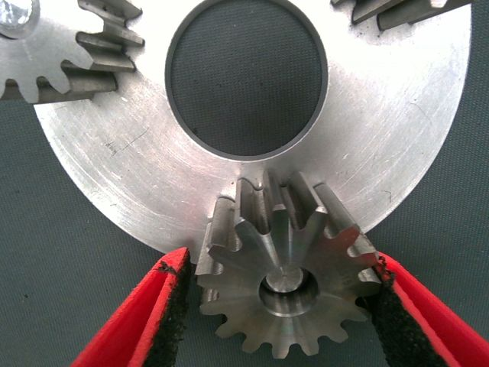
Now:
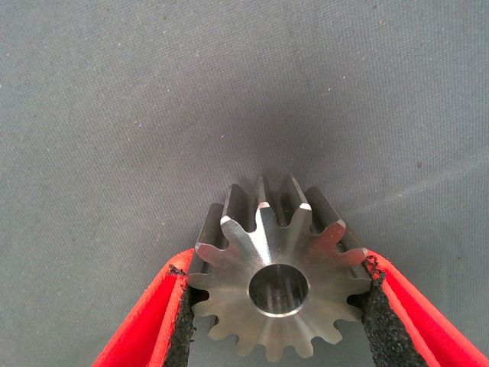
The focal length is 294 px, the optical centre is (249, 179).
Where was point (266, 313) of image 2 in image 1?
moved
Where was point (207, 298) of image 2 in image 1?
moved
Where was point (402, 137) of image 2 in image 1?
out of view
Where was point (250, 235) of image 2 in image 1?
moved
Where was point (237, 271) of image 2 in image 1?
moved
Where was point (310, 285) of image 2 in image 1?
moved
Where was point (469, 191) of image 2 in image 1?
out of view
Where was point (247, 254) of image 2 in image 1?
moved
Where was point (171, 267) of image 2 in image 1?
on the gripper
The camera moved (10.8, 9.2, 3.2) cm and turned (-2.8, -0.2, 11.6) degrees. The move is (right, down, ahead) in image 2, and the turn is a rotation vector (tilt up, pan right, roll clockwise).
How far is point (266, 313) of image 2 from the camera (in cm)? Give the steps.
Match in image 1: it moved, so can't triangulate
Estimated depth: about 7.8 cm
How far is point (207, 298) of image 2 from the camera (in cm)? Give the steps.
Match in image 1: it moved, so can't triangulate
Estimated depth: about 7.9 cm
